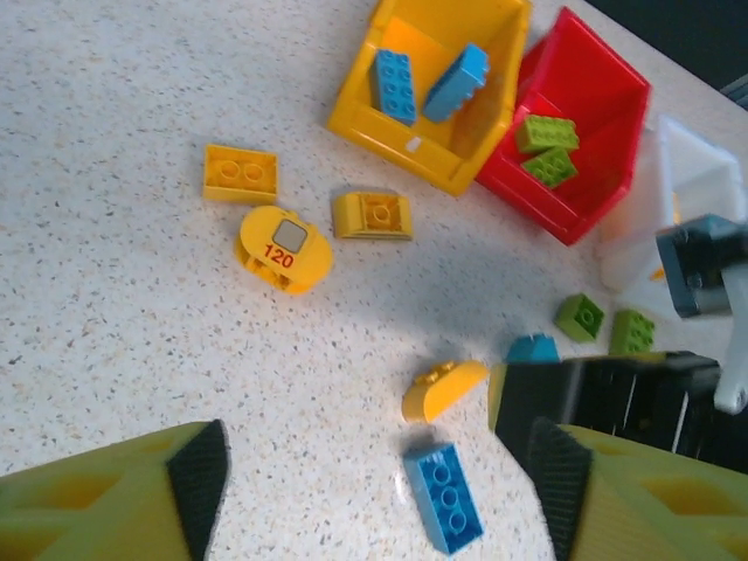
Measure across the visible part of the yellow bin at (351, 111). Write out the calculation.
True span: about 12.4 cm
Opposite edges: (361, 44), (513, 107)
Span in the image = sqrt((513 - 361)^2 + (107 - 44)^2) = 165 px
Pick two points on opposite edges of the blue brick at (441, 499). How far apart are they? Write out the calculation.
True span: about 3.6 cm
Opposite edges: (419, 507), (469, 490)
Span in the image = sqrt((469 - 419)^2 + (507 - 490)^2) = 53 px
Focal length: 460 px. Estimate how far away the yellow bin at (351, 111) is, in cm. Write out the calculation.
Distance from the camera = focal length * true span / span in the image = 460 * 12.4 / 165 = 34.6 cm
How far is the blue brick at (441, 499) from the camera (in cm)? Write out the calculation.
Distance from the camera = focal length * true span / span in the image = 460 * 3.6 / 53 = 31.2 cm
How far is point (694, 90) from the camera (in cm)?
62.8
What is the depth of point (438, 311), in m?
0.364
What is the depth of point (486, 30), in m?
0.409
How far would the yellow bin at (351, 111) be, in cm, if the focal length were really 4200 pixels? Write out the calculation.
Distance from the camera = focal length * true span / span in the image = 4200 * 12.4 / 165 = 315.6 cm
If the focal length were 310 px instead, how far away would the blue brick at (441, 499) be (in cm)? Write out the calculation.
Distance from the camera = focal length * true span / span in the image = 310 * 3.6 / 53 = 21.1 cm
